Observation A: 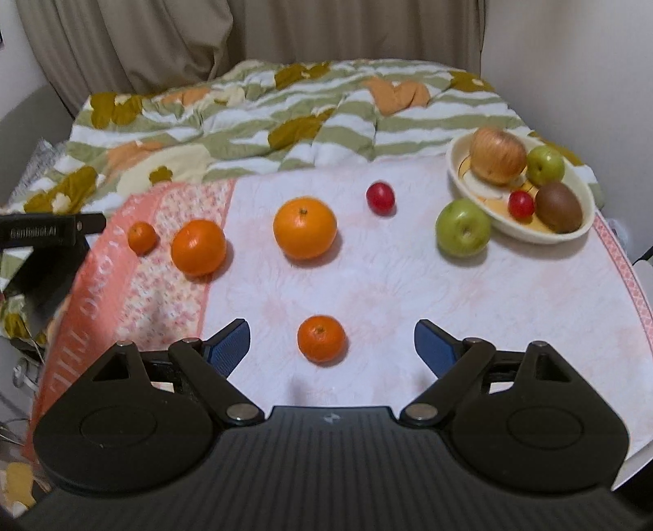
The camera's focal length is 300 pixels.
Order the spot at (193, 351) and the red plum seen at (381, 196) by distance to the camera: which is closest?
The spot at (193, 351)
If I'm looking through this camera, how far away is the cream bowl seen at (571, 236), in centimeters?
23.5 centimeters
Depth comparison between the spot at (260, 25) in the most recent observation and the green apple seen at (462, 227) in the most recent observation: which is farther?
The spot at (260, 25) in the most recent observation
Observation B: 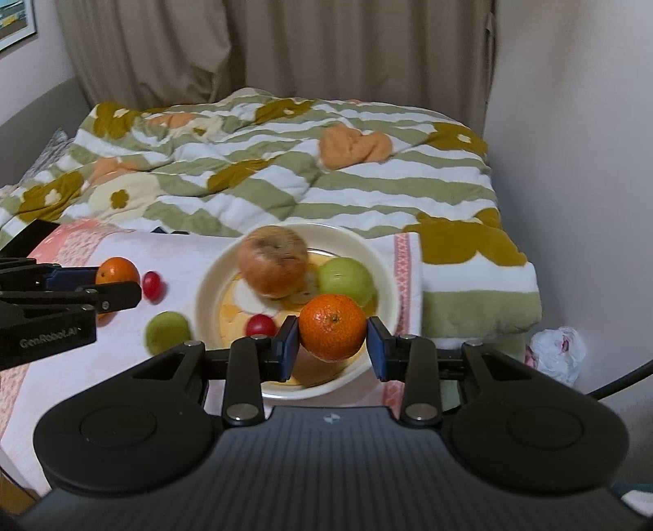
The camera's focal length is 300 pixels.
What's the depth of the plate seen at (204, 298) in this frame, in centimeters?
29.2 centimeters
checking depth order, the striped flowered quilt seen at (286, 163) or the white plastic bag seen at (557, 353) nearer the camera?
The white plastic bag
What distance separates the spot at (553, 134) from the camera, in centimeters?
60.0 centimeters
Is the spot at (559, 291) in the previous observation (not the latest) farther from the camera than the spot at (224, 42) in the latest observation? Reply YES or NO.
NO
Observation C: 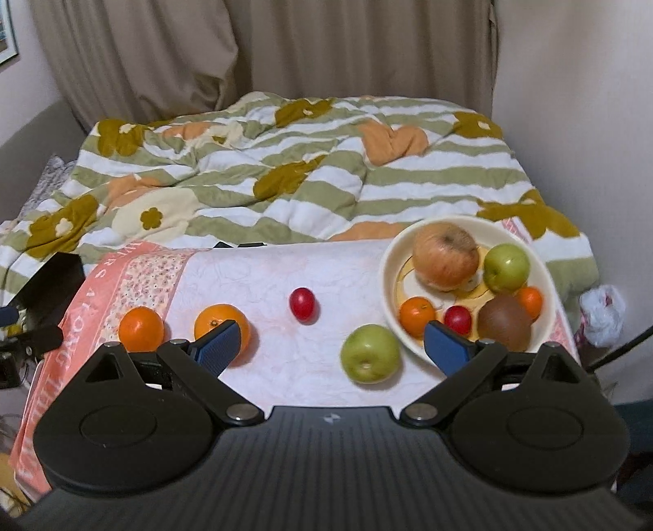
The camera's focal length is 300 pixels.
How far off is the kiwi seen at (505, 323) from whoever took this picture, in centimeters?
24.5 centimeters
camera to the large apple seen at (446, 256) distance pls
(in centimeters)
27.6 centimeters
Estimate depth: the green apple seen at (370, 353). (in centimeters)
24.2 centimeters
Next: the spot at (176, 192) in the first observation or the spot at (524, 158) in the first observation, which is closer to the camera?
The spot at (524, 158) in the first observation
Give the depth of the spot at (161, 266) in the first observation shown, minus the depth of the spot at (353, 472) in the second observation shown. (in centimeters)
26.2 centimeters
